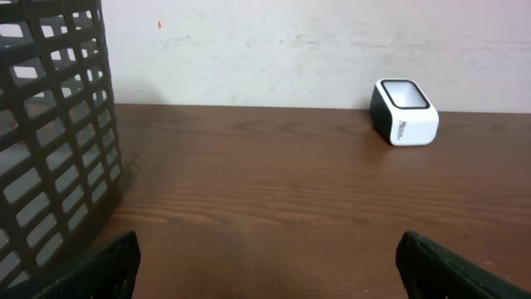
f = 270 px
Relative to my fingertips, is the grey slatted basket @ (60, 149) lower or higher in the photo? In the photo, the grey slatted basket @ (60, 149) appears higher than the fingertips.
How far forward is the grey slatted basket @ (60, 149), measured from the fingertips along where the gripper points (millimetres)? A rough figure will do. Close to 123 mm.
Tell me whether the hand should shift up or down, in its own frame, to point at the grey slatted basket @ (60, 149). In gripper coordinates, pointing straight at the grey slatted basket @ (60, 149) requires the gripper to move down.
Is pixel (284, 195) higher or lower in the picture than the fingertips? Pixel (284, 195) is higher in the picture.
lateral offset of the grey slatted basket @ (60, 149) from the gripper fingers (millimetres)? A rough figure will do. For the grey slatted basket @ (60, 149): 168 mm to the left.
